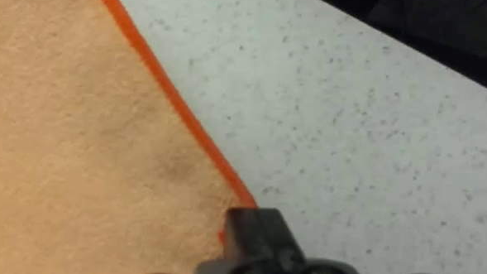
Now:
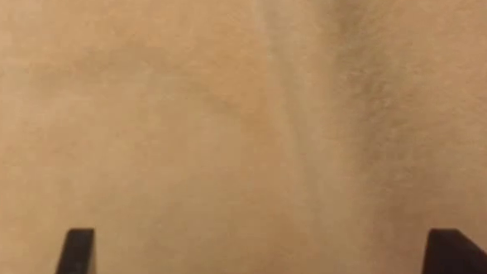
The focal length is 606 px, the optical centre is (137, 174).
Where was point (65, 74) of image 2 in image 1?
out of view
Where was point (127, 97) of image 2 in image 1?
out of view
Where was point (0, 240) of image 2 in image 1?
out of view
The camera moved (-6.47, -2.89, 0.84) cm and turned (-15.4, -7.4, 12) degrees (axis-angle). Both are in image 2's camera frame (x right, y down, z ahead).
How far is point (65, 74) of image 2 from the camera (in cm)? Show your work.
Same point in image 1: out of view, so can't triangulate
Estimated depth ≈ 24.0 cm
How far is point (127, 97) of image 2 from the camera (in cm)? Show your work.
Same point in image 1: out of view, so can't triangulate
Estimated depth ≈ 23.6 cm
